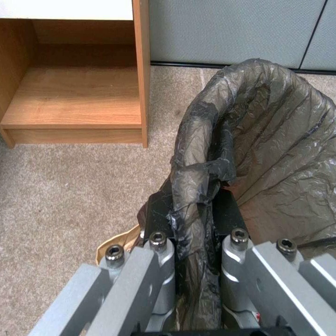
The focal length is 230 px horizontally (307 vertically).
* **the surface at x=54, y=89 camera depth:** 0.67 metres
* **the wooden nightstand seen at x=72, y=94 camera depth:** 0.66 metres
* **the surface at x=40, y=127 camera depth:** 0.61 metres
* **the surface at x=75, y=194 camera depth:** 0.58 metres
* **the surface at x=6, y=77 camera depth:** 0.62 metres
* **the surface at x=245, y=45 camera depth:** 0.80 metres
